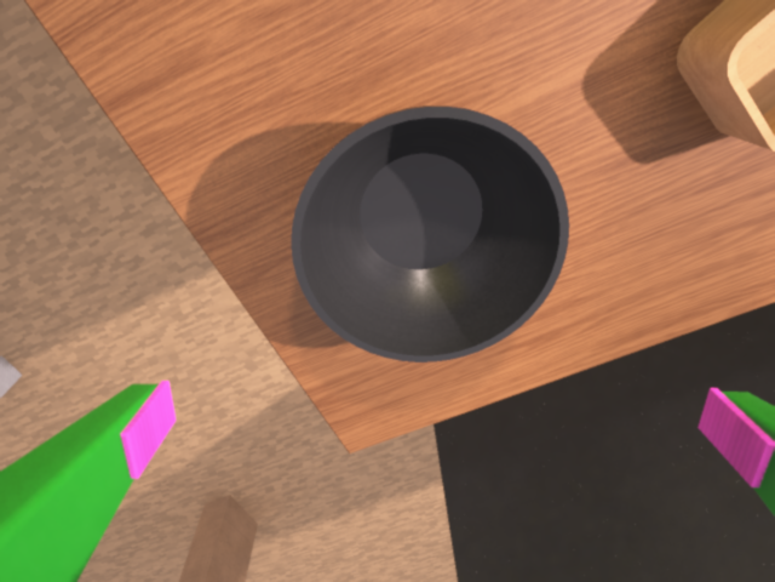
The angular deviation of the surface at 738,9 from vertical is 0 degrees.
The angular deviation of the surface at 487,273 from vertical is 37 degrees.
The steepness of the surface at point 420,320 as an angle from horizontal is 61 degrees.
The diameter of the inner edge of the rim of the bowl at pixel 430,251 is 5.5 inches.
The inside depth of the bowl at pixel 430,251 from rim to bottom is 2.2 inches.
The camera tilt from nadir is 30 degrees.
